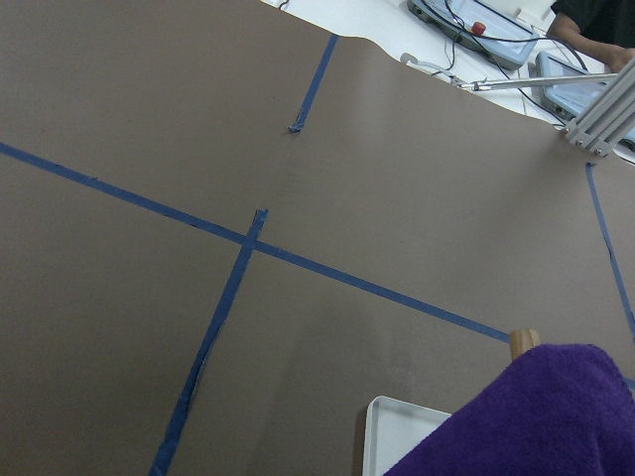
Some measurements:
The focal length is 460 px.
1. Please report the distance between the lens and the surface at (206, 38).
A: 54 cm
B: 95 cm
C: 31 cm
A: 54 cm
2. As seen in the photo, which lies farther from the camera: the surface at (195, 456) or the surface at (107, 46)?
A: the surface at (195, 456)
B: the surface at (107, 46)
B: the surface at (107, 46)
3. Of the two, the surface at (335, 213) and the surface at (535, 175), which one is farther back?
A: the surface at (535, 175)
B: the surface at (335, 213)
A: the surface at (535, 175)
